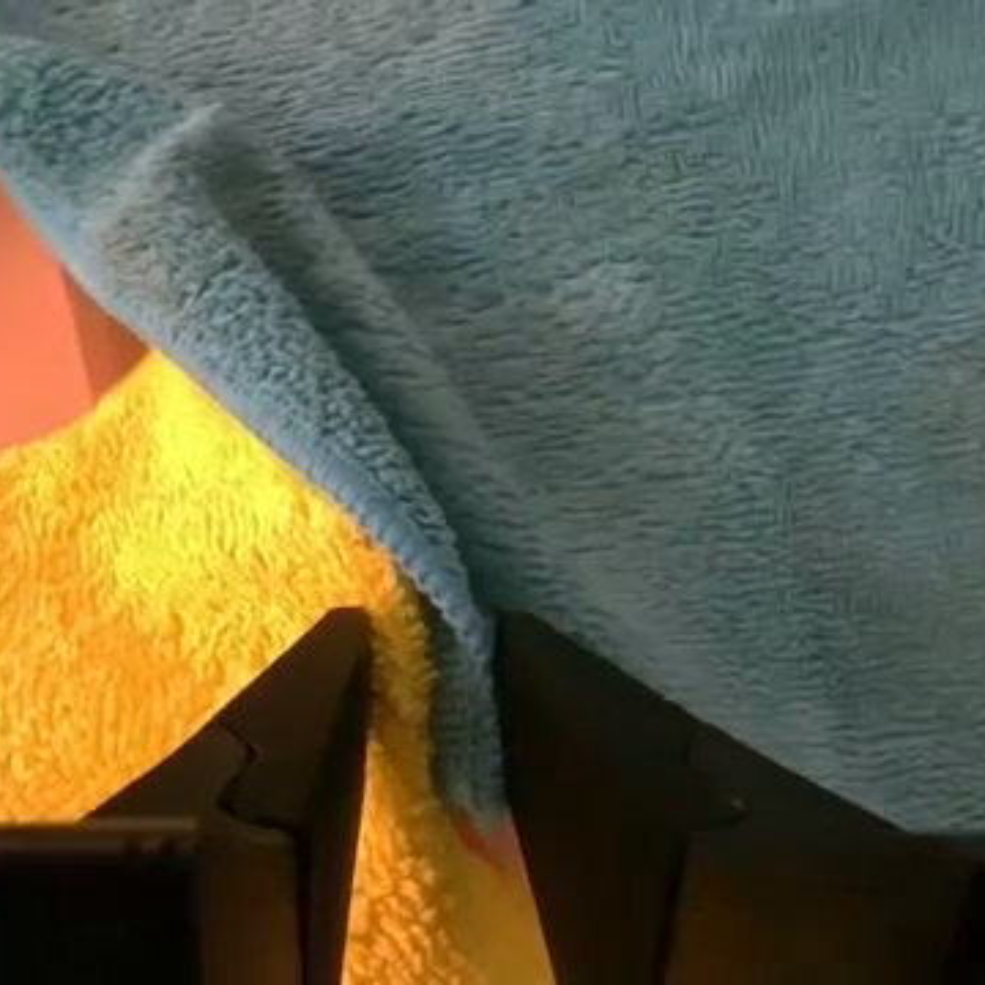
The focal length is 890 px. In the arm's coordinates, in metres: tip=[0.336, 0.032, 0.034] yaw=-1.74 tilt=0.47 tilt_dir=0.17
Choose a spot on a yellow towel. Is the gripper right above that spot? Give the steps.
Yellow towel: at (61, 658)
Going straight down, the gripper lands at: (470, 631)
Offset right in the image ≈ -0.054 m
Offset up in the image ≈ -0.002 m
Image right, in the arm's axes = (cos(yaw), sin(yaw)) = (cos(-1.74), sin(-1.74)) = (-0.168, -0.986)
Image up, in the arm's axes = (-sin(yaw), cos(yaw)) = (0.986, -0.168)
Move = offset right · image right + offset up · image up = -0.054 · (-0.168, -0.986) + (-0.002) · (0.986, -0.168) = (0.007, 0.054) m
Goal = tip + move = (0.336, 0.032) + (0.007, 0.054) = (0.343, 0.086) m
Distance to move = √(0.007² + 0.054²) = 0.054 m
Lined up (within 0.02 m)? 0.054 ≥ 0.02, so no
